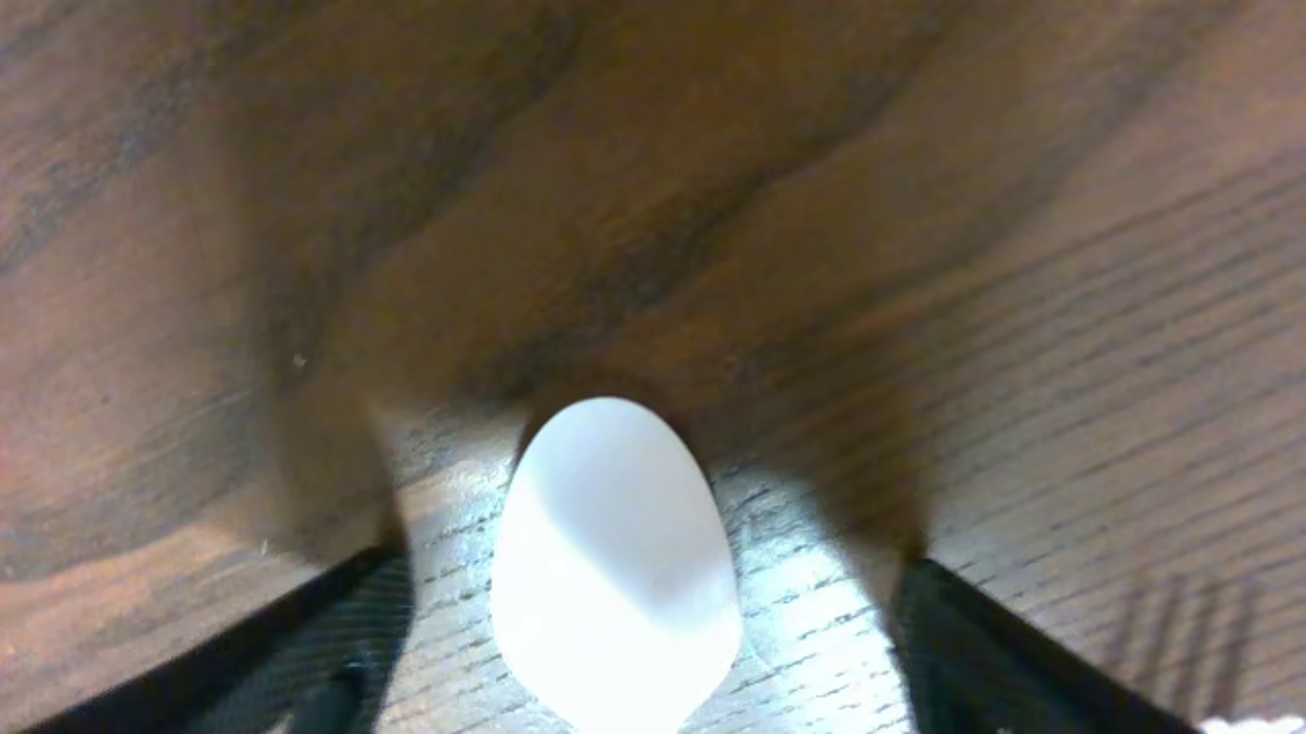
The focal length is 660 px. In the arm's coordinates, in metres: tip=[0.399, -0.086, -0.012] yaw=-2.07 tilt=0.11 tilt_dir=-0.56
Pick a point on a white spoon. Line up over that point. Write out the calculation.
White spoon: at (615, 602)
Going straight down, the gripper lands at: (645, 607)
Error right in the image ≈ -0.005 m
Error up in the image ≈ 0.004 m
Image right, in the arm's axes = (cos(yaw), sin(yaw)) = (cos(-2.07), sin(-2.07)) = (-0.479, -0.878)
Image up, in the arm's axes = (-sin(yaw), cos(yaw)) = (0.878, -0.479)
Move = error right × image right + error up × image up = -0.005 × (-0.479, -0.878) + 0.004 × (0.878, -0.479) = (0.006, 0.002) m
Goal = tip + move = (0.399, -0.086) + (0.006, 0.002) = (0.405, -0.084) m
Length of the move = √(0.006² + 0.002²) = 0.006 m
Lined up to begin with (within 0.02 m)? 0.006 < 0.02, so yes
